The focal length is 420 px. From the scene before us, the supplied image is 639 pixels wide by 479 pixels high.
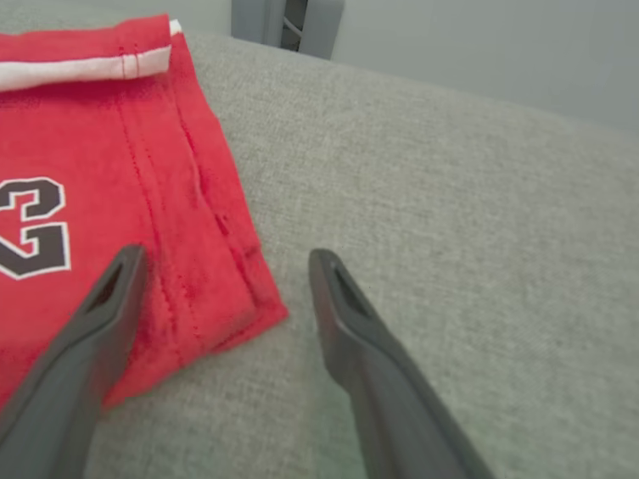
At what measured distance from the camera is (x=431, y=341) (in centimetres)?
11.0

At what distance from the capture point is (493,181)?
0.15 meters

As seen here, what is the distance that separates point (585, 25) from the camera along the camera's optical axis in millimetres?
457

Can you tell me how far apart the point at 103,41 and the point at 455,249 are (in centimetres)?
13.3

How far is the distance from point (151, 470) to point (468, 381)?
0.08 meters

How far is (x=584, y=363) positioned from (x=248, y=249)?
0.09m

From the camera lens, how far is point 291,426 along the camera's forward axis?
0.294ft

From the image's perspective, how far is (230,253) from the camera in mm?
108

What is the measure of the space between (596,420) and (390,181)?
8.4cm

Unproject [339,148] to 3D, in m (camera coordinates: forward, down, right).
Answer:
(0.151, -0.032, 0.006)

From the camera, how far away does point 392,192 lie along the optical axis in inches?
5.56

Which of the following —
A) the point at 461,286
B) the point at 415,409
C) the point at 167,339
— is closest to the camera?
the point at 415,409

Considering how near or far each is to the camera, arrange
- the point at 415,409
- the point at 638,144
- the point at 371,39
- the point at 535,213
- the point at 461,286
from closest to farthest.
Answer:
the point at 415,409 < the point at 461,286 < the point at 535,213 < the point at 638,144 < the point at 371,39

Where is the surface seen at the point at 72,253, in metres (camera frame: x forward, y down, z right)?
(0.096, 0.003, -0.063)

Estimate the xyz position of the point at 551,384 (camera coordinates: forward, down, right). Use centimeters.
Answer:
(10.9, 3.5, 5.5)

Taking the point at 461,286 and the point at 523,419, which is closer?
the point at 523,419

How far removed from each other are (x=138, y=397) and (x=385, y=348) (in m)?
0.06

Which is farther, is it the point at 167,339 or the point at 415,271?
the point at 415,271

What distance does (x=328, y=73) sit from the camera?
7.25 inches

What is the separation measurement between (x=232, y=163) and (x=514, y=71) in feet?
1.52

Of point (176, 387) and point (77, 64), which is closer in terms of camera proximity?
point (176, 387)

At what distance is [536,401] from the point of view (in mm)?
106

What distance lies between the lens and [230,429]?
3.40 inches
